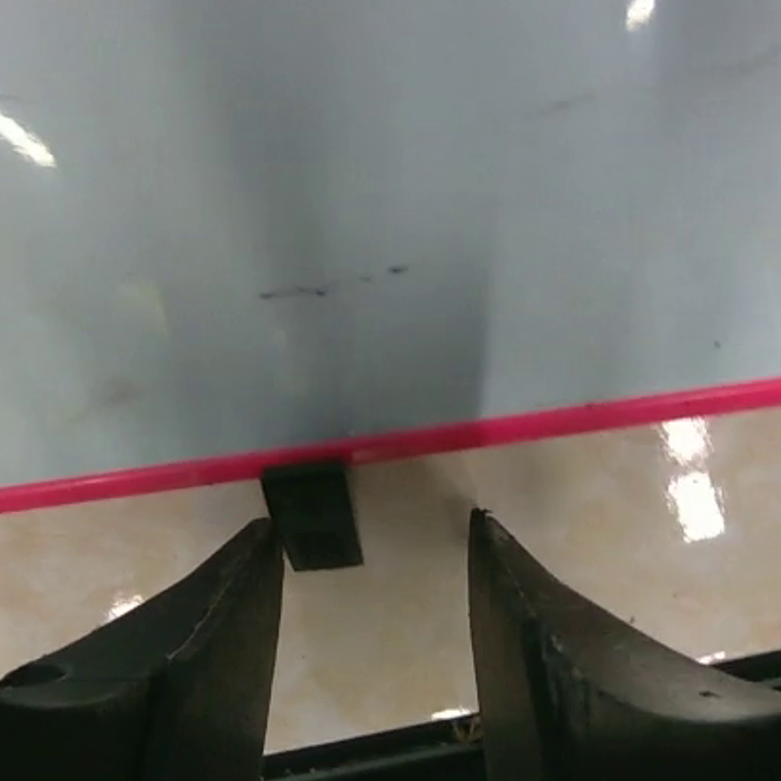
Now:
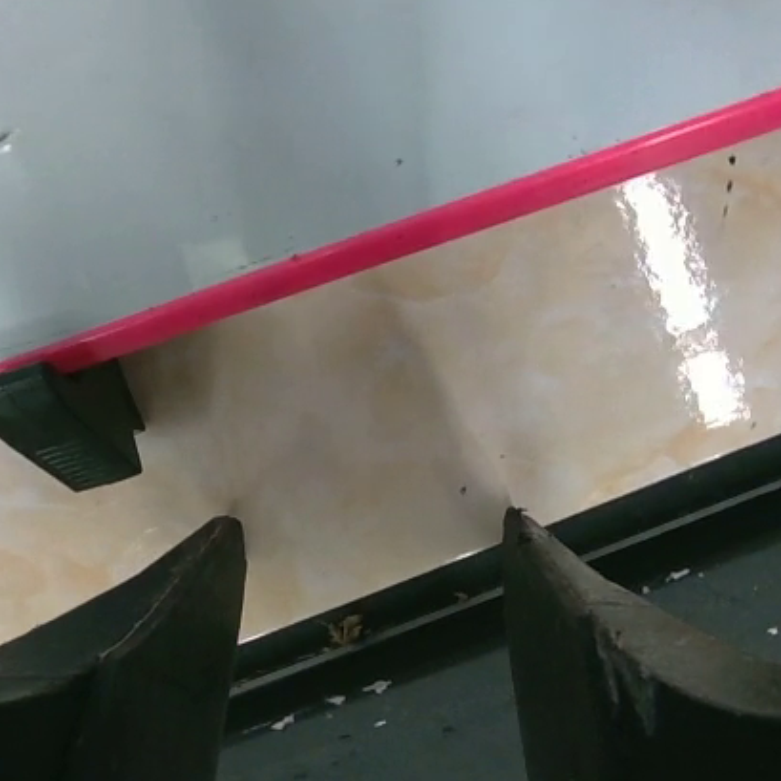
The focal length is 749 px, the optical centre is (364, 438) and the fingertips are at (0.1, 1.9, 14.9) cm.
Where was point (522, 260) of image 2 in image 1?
[738, 428]
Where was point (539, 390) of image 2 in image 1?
[723, 541]
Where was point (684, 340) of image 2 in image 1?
out of view
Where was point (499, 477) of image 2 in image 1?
[668, 614]
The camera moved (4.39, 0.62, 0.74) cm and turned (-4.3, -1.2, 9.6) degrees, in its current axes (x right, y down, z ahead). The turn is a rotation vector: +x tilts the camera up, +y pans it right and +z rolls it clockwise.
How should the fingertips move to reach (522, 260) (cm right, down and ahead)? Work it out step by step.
Same point in image 1: (738, 428)
Lens distortion: small
Without the rotation = (738, 428) rotated by (4.3, 1.2, -9.6) degrees = (749, 307)
Shift in x = 749 - 522 = 227 px
Pixels from centre = 749 - 364 = 385 px
Depth = (focal length · move right - pixels from centre · move ahead) / shift = (749 · 4.39 - 385 · 0.74) / 227 = (3288.11 - 284.9) / 227 = 3003.21 / 227 = 13.2 cm
Right of the camera = (x - centre x) · depth / focal length = (522 - 364) · 13.2 / 749 = 2.8 cm
Down from the camera = (y - centre y) · depth / focal length = (260 - 438) · 13.2 / 749 = -3.1 cm
From the fingertips = (right, down, depth) - fingertips = (2.8, -3.1, 13.2) - (0.1, 1.9, 14.9) = (2.7, -5.0, -1.7) cm
Would the fingertips close on that exact spot? no
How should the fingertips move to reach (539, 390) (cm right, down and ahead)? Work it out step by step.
Same point in image 1: (723, 541)
Lens distortion: small
Without the rotation = (723, 541) rotated by (4.3, 1.2, -9.6) degrees = (748, 422)
Shift in x = 748 - 539 = 209 px
Pixels from centre = 748 - 364 = 384 px
Depth = (focal length · move right - pixels from centre · move ahead) / shift = (749 · 4.39 - 384 · 0.74) / 209 = (3288.11 - 284.16) / 209 = 3003.95 / 209 = 14.4 cm
Right of the camera = (x - centre x) · depth / focal length = (539 - 364) · 14.4 / 749 = 3.4 cm
Down from the camera = (y - centre y) · depth / focal length = (390 - 438) · 14.4 / 749 = -0.9 cm
From the fingertips = (right, down, depth) - fingertips = (3.4, -0.9, 14.4) - (0.1, 1.9, 14.9) = (3.3, -2.8, -0.5) cm
Would the fingertips close on that exact spot? no
